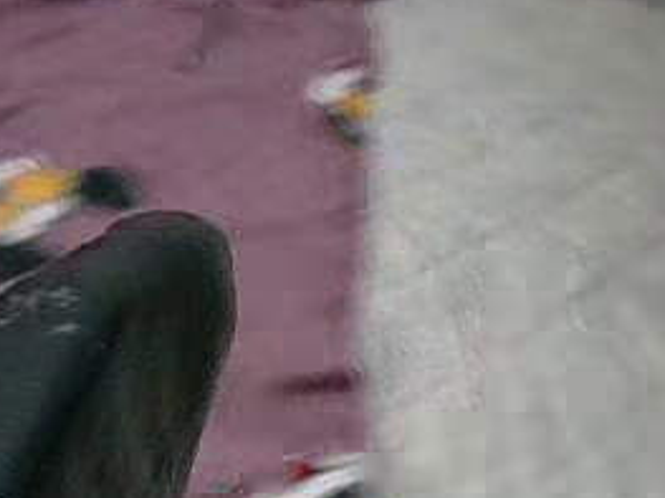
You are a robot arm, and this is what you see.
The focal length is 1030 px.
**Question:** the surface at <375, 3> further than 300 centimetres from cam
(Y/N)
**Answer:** N

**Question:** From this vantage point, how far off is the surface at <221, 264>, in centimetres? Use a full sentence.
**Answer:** The camera sees the surface at <221, 264> at a depth of 10.4 centimetres.

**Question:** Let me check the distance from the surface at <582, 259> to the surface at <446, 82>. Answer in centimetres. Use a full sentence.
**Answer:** Taking depth into account, the surface at <582, 259> and the surface at <446, 82> are 31.0 centimetres apart.

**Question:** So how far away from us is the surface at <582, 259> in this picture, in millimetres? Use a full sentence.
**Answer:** From the lens, the surface at <582, 259> is about 799 millimetres away.

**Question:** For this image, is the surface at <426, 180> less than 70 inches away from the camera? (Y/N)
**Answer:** Y

